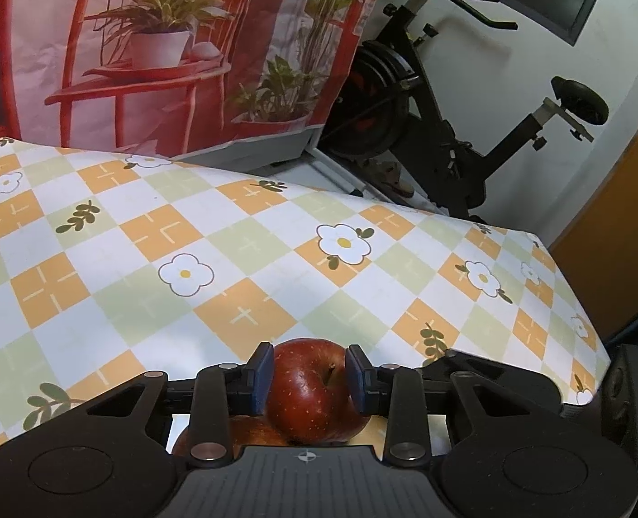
### Estimate the distance from the camera to point (401, 346).
A) 5.1 inches
B) 10.6 inches
B) 10.6 inches

### Estimate the camera's range to point (554, 54).
A) 17.9 inches
B) 9.4 inches
C) 65.1 inches
D) 34.1 inches
D) 34.1 inches

### depth of point (592, 232)
A) 54.0 inches
B) 24.8 inches
C) 11.4 inches
B) 24.8 inches

### Find the distance between point (317, 229) and the camera.
A) 27.8 inches
B) 13.2 inches
B) 13.2 inches

### In terms of distance to the camera, which is greater: point (255, 301) or point (148, 58)?
A) point (255, 301)
B) point (148, 58)
B) point (148, 58)

### Looking at this photo, what's the depth of point (364, 308)?
A) 33.2 inches
B) 57.0 inches
C) 19.3 inches
D) 11.2 inches
D) 11.2 inches

